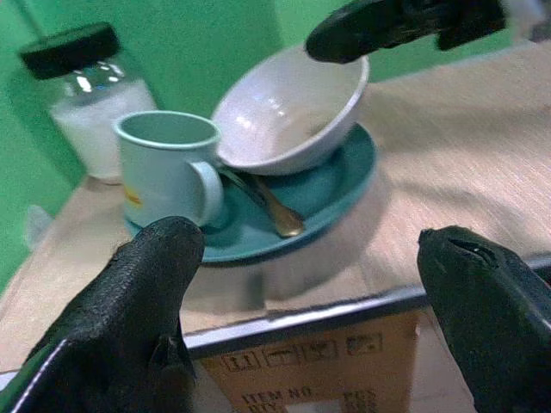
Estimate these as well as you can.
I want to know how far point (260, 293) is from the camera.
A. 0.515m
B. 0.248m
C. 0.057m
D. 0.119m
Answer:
B
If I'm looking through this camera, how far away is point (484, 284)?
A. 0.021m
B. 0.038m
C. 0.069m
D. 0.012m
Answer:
C
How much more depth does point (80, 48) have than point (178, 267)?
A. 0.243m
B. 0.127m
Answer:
A
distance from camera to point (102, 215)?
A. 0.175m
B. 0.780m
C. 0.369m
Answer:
C
